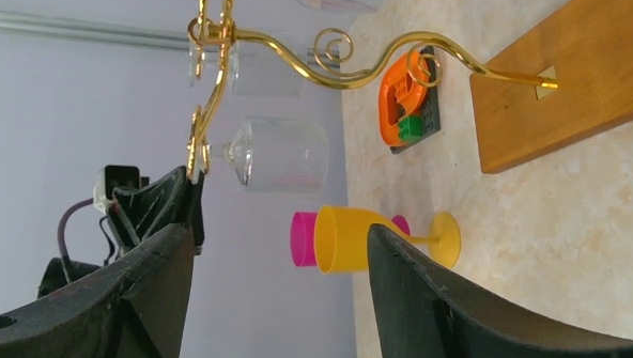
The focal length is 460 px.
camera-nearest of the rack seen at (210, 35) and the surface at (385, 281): the surface at (385, 281)
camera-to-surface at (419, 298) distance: 9 cm
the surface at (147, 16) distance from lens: 91 cm
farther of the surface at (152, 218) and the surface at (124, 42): the surface at (124, 42)
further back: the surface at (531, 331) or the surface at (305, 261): the surface at (305, 261)
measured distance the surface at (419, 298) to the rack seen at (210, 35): 30 cm
